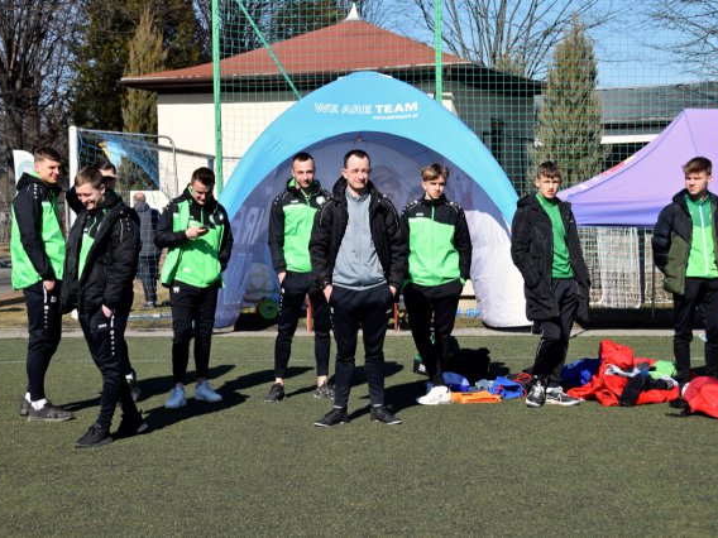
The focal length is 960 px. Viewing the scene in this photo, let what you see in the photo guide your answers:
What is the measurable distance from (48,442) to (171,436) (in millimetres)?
771

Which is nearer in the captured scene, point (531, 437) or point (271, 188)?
point (531, 437)

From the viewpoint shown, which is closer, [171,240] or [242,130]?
[171,240]

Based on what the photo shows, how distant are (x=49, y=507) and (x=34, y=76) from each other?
106 feet

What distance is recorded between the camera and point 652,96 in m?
14.0

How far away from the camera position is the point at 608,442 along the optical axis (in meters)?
5.95

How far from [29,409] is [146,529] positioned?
2.76 meters

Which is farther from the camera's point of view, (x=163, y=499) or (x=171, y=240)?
(x=171, y=240)

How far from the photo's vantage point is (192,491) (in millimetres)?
4968

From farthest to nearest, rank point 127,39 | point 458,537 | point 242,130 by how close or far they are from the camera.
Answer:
point 127,39 → point 242,130 → point 458,537

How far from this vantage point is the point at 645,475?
520 centimetres

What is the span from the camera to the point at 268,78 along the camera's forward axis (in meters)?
15.8

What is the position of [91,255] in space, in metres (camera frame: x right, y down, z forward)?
(-1.67, -0.08, 5.96)

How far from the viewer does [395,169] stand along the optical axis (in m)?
12.3

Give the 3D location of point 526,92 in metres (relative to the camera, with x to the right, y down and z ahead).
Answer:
(2.44, -2.56, 13.95)

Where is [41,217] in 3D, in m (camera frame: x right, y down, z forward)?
(-2.22, -0.36, 6.65)

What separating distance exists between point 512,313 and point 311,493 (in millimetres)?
6293

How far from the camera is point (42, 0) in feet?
110

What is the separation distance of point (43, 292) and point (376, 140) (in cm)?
599

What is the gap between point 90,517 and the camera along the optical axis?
4.58 meters

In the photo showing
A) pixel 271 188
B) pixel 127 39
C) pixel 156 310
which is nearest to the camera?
pixel 271 188

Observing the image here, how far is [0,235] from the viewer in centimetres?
3528

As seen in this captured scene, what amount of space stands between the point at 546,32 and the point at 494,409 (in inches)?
984
